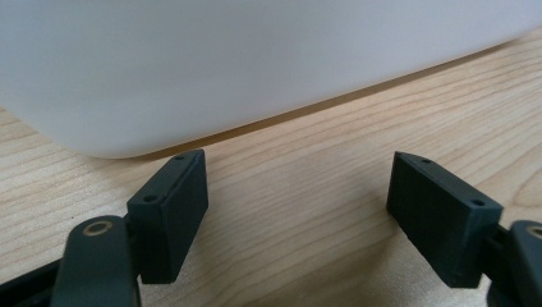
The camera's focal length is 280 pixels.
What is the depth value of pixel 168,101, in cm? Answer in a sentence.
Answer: The estimated depth of pixel 168,101 from the camera is 9.0 cm.
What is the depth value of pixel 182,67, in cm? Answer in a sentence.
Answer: Pixel 182,67 appears at a camera distance of 8.1 cm.
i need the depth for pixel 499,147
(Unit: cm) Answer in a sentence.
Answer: The z-distance from the camera to pixel 499,147 is 11.7 cm.
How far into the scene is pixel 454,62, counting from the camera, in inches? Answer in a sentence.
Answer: From where the picture was taken, pixel 454,62 is about 5.6 in away.
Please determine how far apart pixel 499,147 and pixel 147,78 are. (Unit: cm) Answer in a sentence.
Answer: Pixel 147,78 lies at a distance from pixel 499,147 of about 14.0 cm.
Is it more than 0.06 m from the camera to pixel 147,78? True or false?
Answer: true
